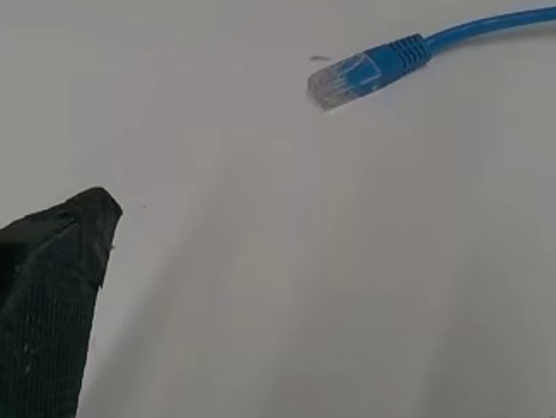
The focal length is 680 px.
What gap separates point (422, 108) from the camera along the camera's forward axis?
20.5 centimetres

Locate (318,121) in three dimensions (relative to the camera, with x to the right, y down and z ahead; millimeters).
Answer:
(12, -27, 204)

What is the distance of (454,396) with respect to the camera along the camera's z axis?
15.4 cm

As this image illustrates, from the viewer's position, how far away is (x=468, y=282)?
0.169 metres

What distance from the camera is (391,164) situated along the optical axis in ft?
0.636

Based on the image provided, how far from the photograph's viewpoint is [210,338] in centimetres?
16.7

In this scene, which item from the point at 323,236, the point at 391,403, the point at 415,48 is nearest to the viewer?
the point at 391,403

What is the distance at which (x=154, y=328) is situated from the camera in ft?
0.555

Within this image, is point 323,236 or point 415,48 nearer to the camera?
point 323,236

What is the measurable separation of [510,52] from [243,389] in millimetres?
137

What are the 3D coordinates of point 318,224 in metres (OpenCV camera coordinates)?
(0.011, 0.004, 0.184)

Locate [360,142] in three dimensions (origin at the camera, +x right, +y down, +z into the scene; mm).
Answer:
(25, -20, 199)

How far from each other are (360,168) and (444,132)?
2.8 centimetres

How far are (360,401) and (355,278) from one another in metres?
0.031

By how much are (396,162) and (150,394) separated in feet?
0.301

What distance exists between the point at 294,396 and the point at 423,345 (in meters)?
0.033

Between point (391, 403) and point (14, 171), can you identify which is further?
point (14, 171)

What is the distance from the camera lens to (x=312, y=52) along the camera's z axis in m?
0.221

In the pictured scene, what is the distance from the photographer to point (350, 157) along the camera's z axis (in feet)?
0.643

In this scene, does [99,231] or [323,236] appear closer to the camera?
[99,231]

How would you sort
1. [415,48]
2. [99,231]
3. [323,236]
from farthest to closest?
[415,48]
[323,236]
[99,231]

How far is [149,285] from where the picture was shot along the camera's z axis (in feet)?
0.577

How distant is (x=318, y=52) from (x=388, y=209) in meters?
0.066
